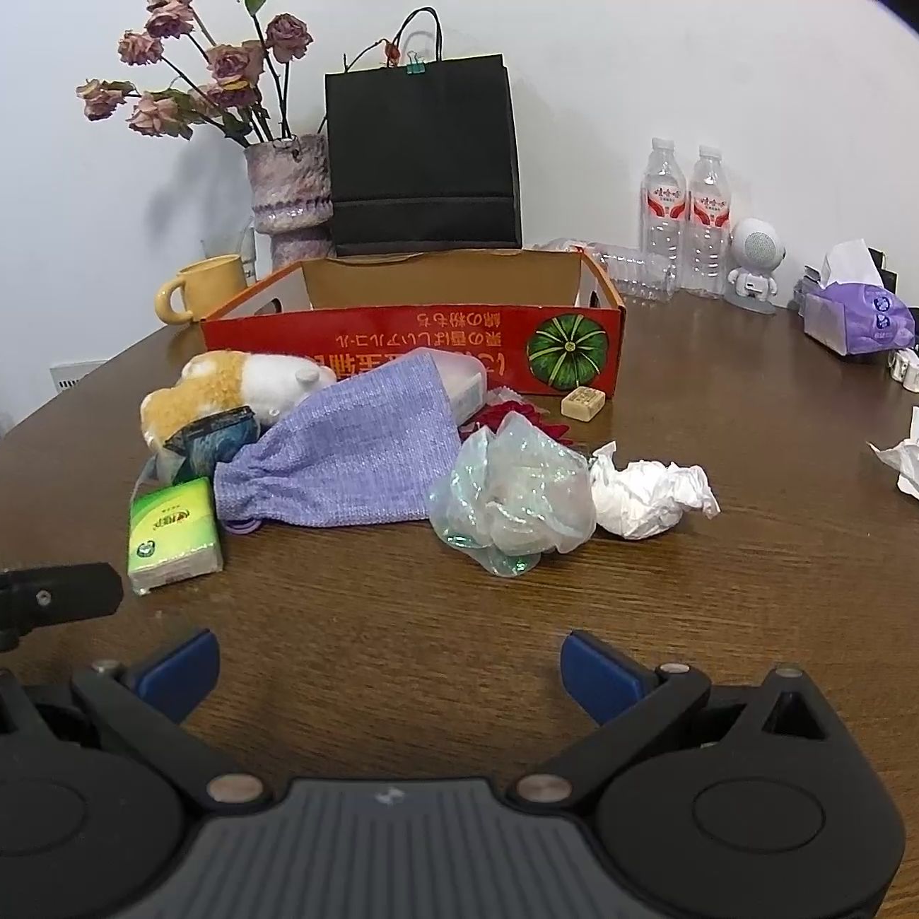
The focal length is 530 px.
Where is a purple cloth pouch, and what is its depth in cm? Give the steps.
Position in the image: (361, 451)
Edge pixels: (216, 502), (455, 425)
Size in the image = sqrt((455 - 216)^2 + (502 - 425)^2) = 251 px
Actual size: about 13.6 cm
Depth = focal length * actual size / size in the image = 530 * 13.6 / 251 = 28.7 cm
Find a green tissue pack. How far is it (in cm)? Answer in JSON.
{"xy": [172, 543], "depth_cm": 24.9}
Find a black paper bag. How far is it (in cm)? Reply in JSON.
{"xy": [420, 148], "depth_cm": 57.0}
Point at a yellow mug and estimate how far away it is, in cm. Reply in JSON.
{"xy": [212, 282], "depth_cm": 63.6}
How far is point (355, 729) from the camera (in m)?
0.183
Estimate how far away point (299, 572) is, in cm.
25.2
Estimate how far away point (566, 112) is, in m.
0.557
